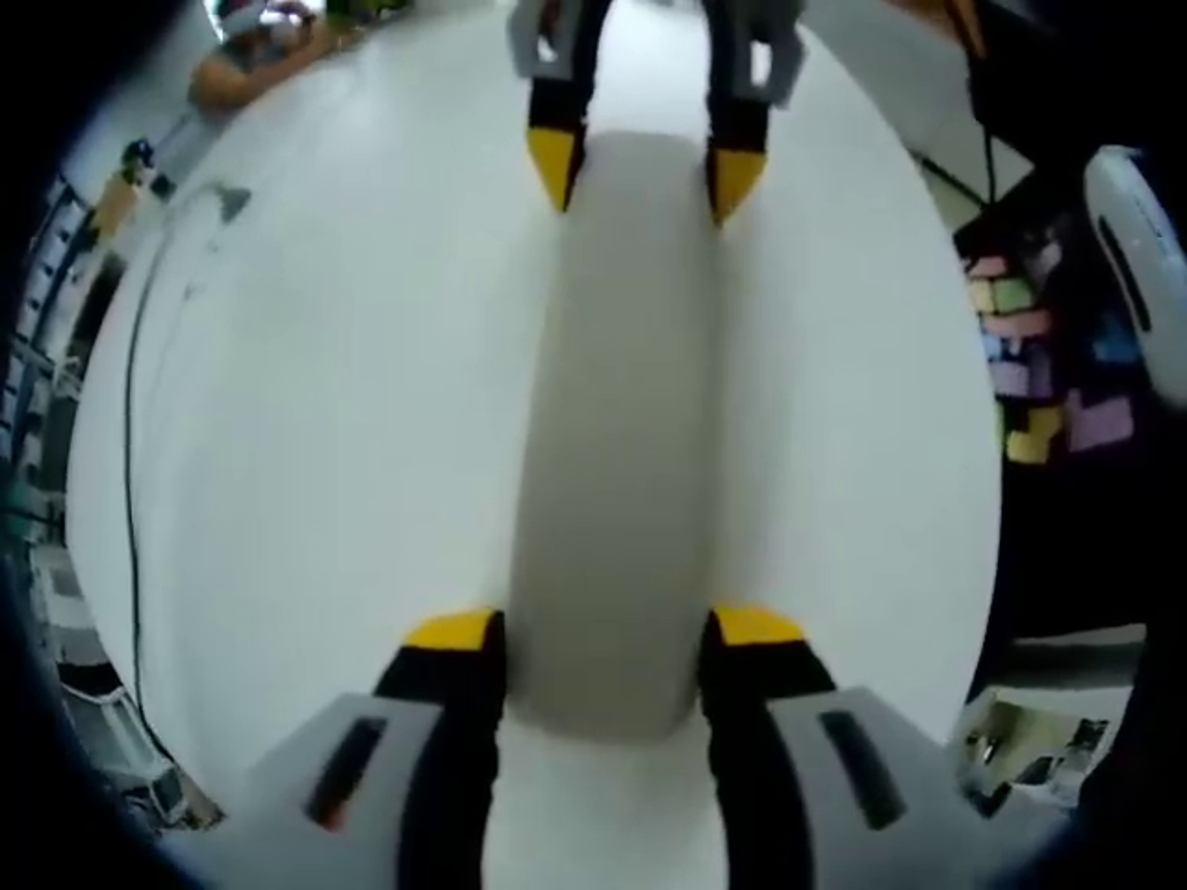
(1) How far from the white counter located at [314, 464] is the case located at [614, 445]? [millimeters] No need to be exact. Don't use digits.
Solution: One hundred twenty-nine millimetres
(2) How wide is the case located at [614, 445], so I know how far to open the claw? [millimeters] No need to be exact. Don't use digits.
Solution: Fifty-five millimetres
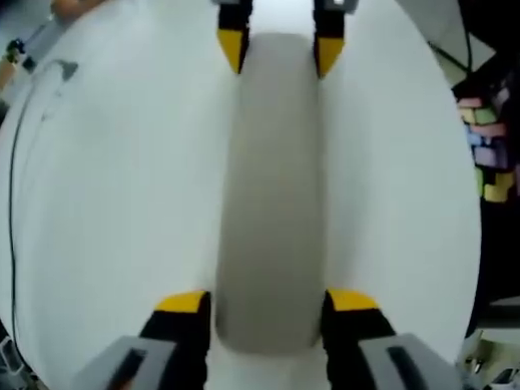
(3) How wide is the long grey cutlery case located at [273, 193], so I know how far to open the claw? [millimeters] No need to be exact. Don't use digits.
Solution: Fifty-three millimetres
